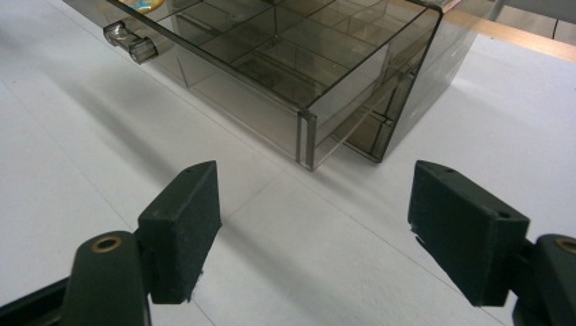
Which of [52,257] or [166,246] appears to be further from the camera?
[52,257]

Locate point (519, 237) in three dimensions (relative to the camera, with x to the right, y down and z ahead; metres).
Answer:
(0.051, 0.016, 0.063)

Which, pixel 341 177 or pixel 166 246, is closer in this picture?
pixel 166 246

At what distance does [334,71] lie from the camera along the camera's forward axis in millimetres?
189

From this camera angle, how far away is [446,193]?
0.078 m

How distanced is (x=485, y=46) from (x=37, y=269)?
0.418m

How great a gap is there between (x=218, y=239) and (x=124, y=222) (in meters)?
0.057

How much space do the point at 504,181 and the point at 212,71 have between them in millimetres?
199

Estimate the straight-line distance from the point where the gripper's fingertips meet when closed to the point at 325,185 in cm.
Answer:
8.0

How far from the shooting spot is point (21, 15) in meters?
0.332

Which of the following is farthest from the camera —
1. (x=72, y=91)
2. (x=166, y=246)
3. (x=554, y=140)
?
(x=72, y=91)

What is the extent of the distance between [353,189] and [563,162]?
0.157 m

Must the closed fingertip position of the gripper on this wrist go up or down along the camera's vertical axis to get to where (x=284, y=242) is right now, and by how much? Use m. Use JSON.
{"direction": "down", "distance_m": 0.036}

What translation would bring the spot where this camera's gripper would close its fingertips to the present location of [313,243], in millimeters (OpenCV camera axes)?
(6, 37, 53)

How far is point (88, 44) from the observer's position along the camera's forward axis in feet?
0.981

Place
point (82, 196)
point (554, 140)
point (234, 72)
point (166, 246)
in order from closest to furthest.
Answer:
point (166, 246), point (234, 72), point (82, 196), point (554, 140)

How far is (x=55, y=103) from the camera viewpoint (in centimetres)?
23.8

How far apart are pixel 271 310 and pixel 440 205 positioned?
0.326 ft

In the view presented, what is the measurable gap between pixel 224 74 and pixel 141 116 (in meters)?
0.149

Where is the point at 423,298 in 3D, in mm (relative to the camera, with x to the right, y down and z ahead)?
(69, 68, 148)

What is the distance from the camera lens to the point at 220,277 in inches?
5.99

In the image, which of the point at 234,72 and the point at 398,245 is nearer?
the point at 234,72

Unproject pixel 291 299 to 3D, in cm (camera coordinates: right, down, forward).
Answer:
(0.2, 6.8, 14.6)

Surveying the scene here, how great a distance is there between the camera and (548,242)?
6.0cm

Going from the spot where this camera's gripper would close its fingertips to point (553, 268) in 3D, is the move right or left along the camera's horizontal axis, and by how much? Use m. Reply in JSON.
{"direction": "right", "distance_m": 0.040}

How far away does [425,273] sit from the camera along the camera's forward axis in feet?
0.510

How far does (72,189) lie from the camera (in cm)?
18.6
